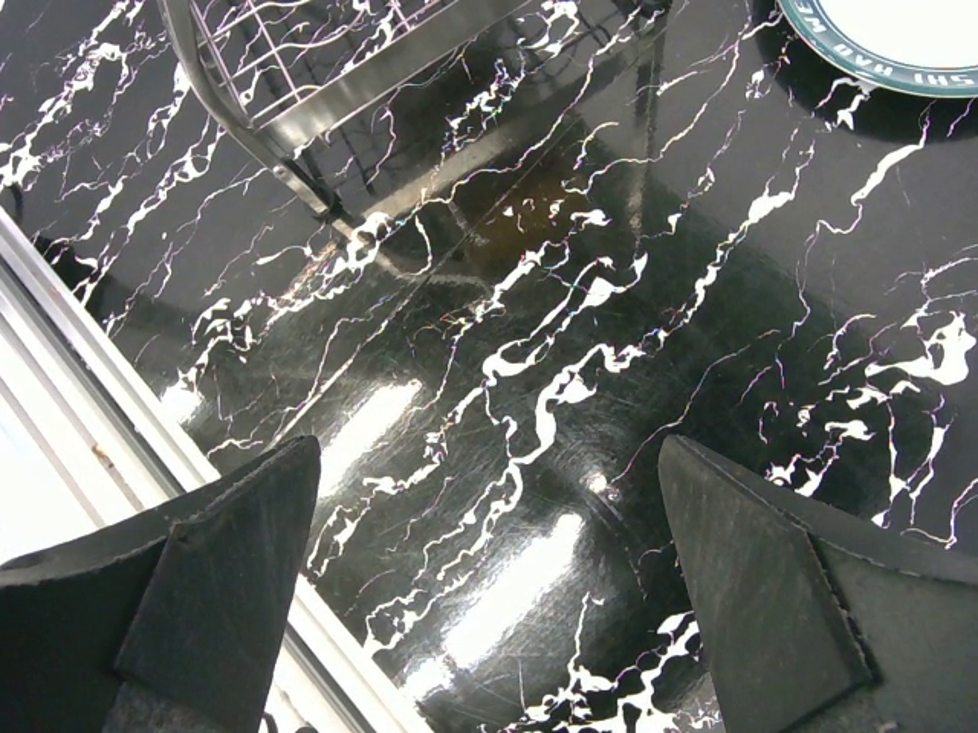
Prompt: How far left or right should I steer the arm to line up with the dish rack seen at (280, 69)? Answer in mm.
Response: left by 157 millimeters

Prompt: How far left or right should I steer the arm to line up with the plate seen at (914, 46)? Answer in mm.
Response: right by 245 millimeters

Prompt: Please report the distance between the lens and the plate. Answer in mm.
Response: roughly 341 millimeters

